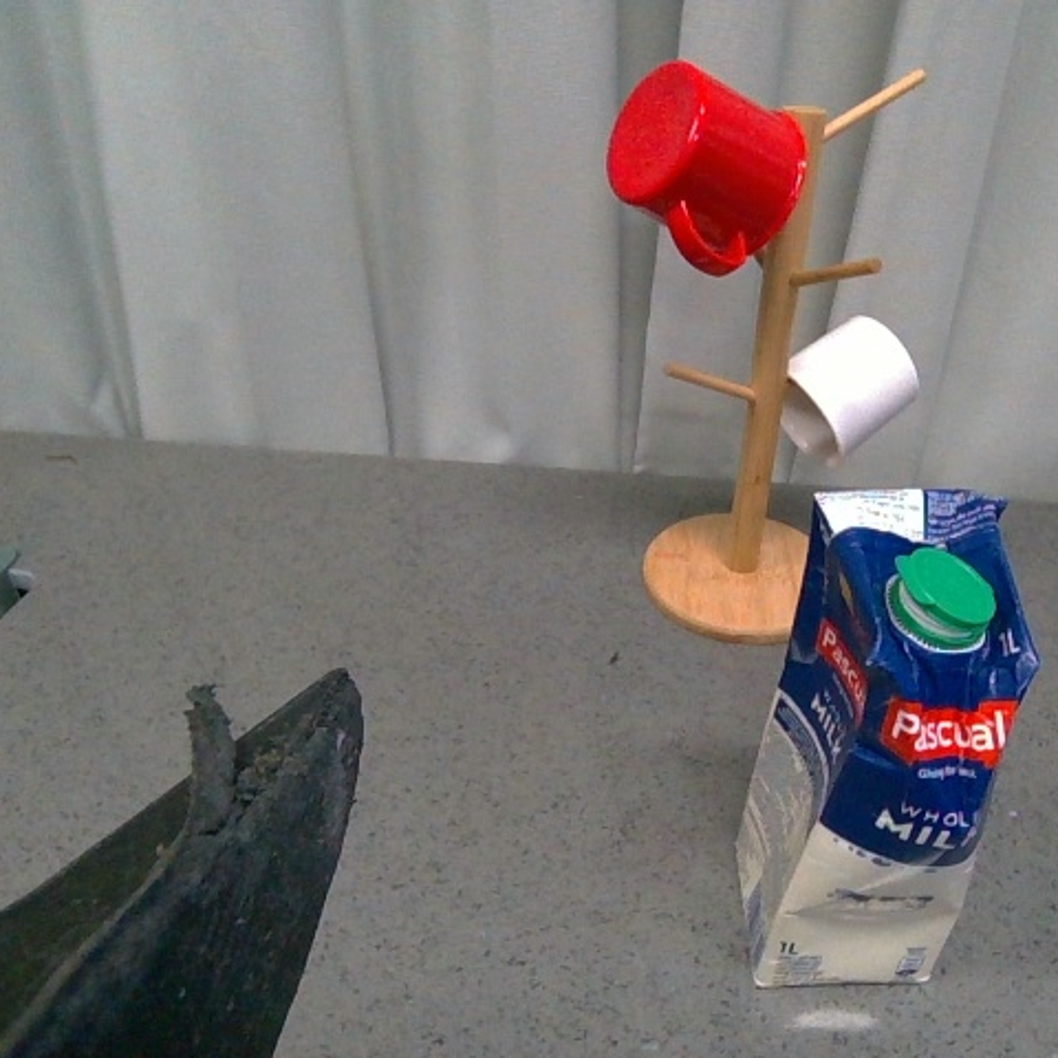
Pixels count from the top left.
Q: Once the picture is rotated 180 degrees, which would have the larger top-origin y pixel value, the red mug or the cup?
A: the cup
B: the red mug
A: B: the red mug
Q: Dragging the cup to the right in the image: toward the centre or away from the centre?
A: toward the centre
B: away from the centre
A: B: away from the centre
